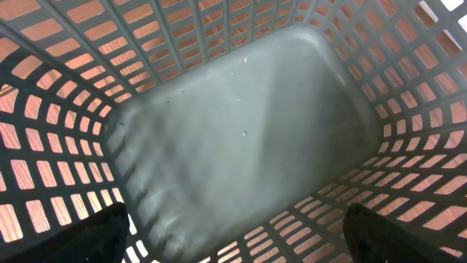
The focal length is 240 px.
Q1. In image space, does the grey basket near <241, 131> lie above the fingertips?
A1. yes

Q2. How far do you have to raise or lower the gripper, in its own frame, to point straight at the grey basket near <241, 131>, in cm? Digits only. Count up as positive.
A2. -6.2

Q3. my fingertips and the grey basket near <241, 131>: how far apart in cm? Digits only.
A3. 21.3

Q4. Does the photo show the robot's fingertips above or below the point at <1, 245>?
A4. above

